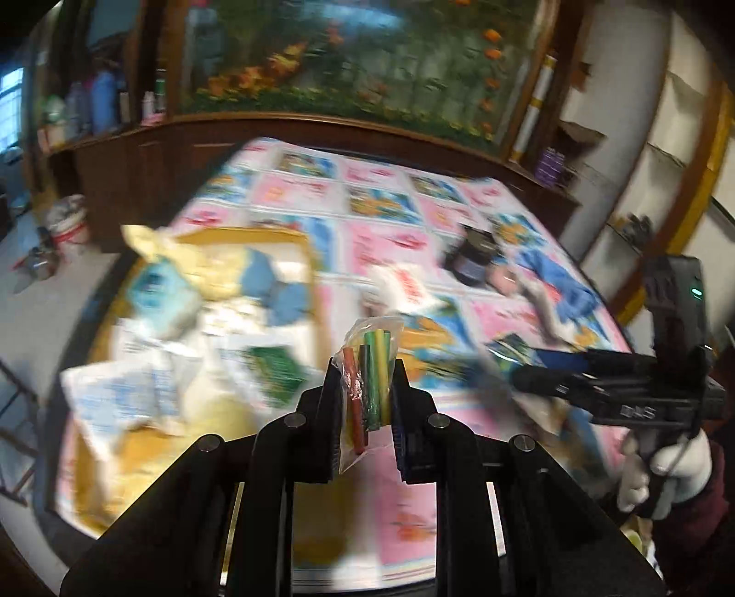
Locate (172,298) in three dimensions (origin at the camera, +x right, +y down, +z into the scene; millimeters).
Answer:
(-153, -2, 190)

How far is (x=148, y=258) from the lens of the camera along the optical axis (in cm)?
23.0

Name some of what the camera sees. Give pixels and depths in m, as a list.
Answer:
- yellow box (294,237): 0.293 m
- table (414,505): 0.164 m

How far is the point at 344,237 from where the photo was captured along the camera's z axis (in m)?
0.380

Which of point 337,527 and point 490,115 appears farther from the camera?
point 490,115

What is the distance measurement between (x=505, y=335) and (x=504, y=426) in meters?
0.123

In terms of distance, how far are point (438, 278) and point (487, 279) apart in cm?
7.7

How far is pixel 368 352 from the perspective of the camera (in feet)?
0.348

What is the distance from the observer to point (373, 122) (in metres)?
1.172

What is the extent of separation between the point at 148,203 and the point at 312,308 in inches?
58.76

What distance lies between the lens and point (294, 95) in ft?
3.441

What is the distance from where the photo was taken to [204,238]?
26.8 centimetres

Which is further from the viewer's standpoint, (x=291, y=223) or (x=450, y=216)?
(x=450, y=216)

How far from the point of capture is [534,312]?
359 mm

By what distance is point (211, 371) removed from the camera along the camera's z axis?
0.181 m

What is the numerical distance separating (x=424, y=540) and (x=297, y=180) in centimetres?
54.9

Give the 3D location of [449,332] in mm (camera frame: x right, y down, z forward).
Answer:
(92, 35, 295)

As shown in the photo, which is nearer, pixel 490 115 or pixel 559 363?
pixel 559 363
